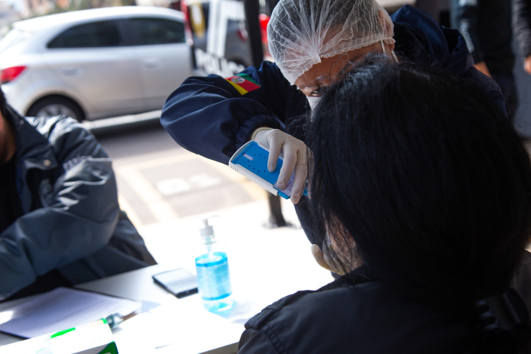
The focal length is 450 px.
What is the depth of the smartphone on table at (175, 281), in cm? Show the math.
Edges: (154, 281), (196, 281)
Real span ~ 12.1 cm
Span in the image = 196 - 154 = 42 px
Depth = focal length * real span / span in the image = 450 * 12.1 / 42 = 129.6 cm
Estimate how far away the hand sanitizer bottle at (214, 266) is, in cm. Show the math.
Edges: (205, 218), (218, 313)
Real span ~ 24.3 cm
Span in the image = sqrt((218 - 205)**2 + (313 - 218)**2) = 96 px
Depth = focal length * real span / span in the image = 450 * 24.3 / 96 = 113.9 cm
